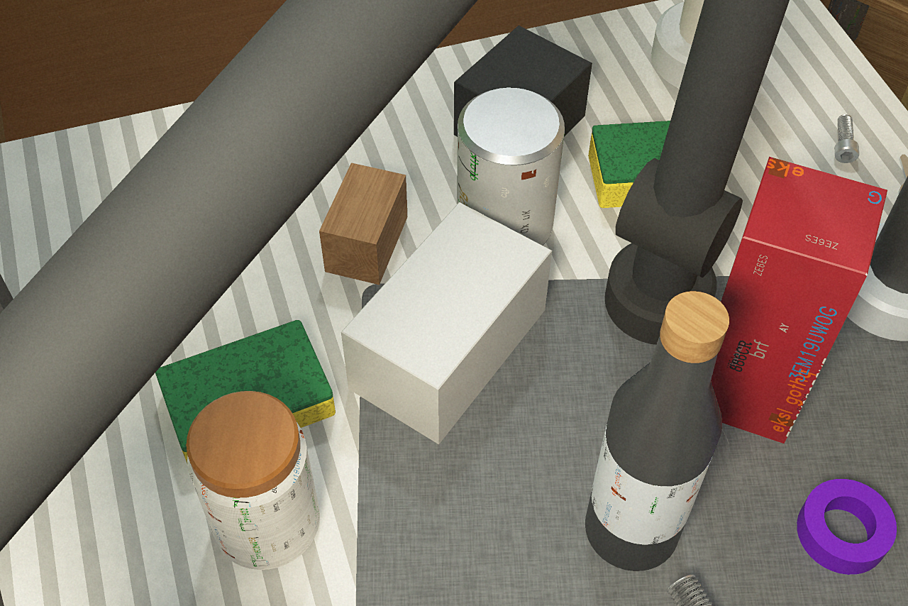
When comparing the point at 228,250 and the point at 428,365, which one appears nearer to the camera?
the point at 228,250

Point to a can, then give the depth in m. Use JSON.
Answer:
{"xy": [511, 160], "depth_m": 0.761}

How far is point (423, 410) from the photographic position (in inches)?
28.84

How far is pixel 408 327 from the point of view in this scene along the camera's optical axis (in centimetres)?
72.6

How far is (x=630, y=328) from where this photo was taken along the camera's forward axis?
79.6 centimetres

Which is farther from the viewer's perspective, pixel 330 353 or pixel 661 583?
pixel 330 353

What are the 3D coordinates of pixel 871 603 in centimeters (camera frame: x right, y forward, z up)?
(25.5, 69.3, -18.4)

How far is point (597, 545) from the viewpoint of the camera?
0.703m

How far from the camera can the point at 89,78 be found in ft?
7.104

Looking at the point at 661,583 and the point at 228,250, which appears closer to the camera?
the point at 228,250

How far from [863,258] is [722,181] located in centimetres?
11.5

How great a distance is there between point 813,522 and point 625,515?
0.448ft

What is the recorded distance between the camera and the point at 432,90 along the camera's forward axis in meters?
0.955

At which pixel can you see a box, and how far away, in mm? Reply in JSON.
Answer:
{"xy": [792, 292], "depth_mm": 640}

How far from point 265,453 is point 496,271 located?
211 mm

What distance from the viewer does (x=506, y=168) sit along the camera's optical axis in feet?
2.510

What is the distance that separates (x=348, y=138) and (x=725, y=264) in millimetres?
555

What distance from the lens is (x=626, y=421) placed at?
0.595 metres

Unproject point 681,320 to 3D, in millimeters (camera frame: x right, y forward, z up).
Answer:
(107, 534, -8)
